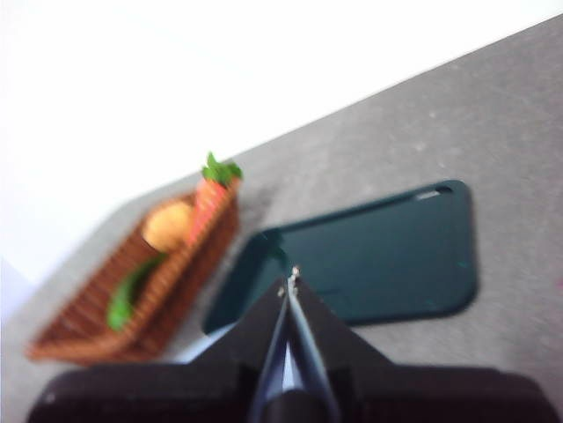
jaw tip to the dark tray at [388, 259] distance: 235 mm.
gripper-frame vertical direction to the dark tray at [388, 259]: Down.
